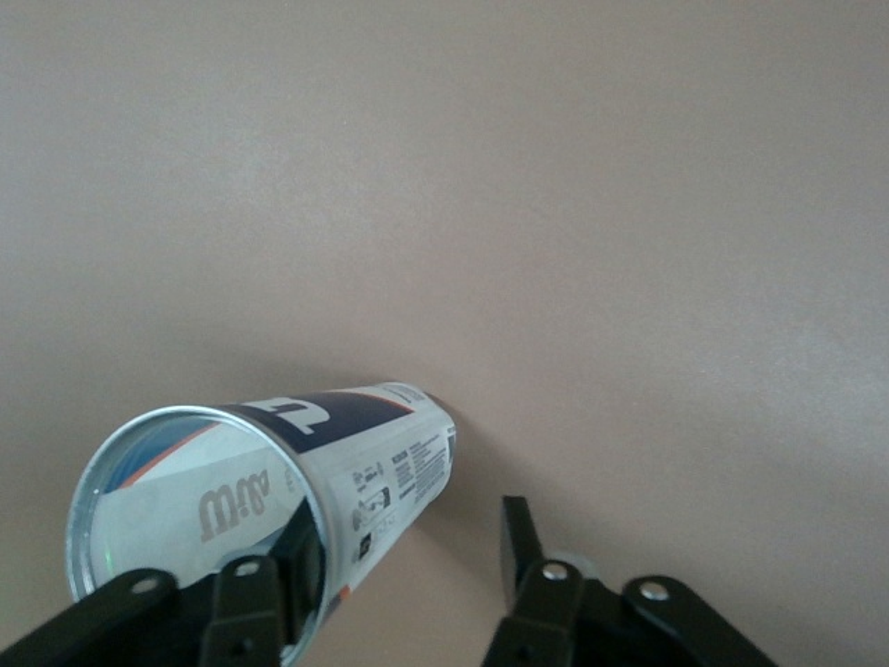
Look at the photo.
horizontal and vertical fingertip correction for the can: 0.08 meters left, then 0.01 meters up
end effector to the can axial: 0.02 meters
